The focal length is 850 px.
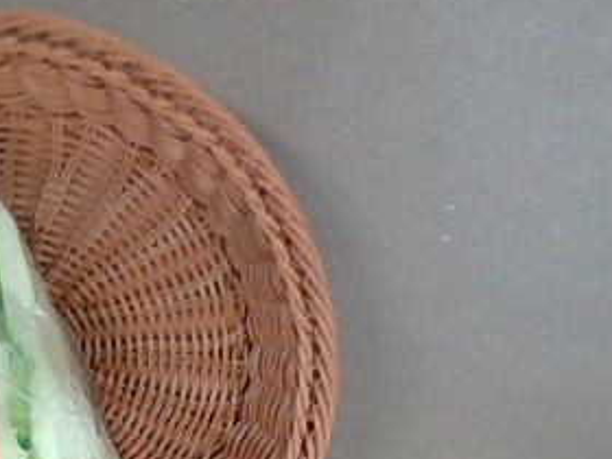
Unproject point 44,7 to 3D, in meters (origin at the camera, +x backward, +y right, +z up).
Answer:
(-0.375, -0.118, 0.101)

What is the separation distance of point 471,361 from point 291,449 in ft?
0.35

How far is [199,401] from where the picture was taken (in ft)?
1.27

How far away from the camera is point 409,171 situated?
395 mm

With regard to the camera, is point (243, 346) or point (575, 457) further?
point (575, 457)

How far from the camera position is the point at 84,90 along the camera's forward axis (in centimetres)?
34.3

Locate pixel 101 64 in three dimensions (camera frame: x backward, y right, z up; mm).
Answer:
(-322, -79, 64)

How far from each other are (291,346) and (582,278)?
142 millimetres

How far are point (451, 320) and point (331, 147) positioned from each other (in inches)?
3.83

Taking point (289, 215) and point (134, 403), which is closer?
point (289, 215)

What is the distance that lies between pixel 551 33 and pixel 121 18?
187 mm

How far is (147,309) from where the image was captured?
0.38 m

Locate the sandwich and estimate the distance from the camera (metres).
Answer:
(7, 387), 0.303 metres

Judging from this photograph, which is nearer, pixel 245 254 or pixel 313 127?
pixel 245 254

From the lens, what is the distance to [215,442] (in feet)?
1.29

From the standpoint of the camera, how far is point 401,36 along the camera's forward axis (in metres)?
0.39

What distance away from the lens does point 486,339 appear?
408mm

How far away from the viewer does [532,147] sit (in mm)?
397
